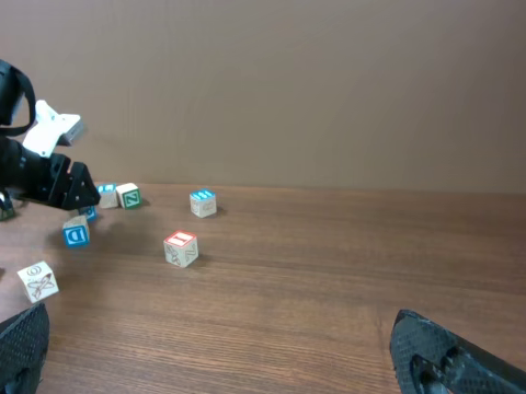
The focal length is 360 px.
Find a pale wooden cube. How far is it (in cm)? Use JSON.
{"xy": [37, 277], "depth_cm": 37.6}
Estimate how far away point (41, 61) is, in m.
0.612
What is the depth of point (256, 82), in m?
0.554
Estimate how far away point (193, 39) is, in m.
0.546
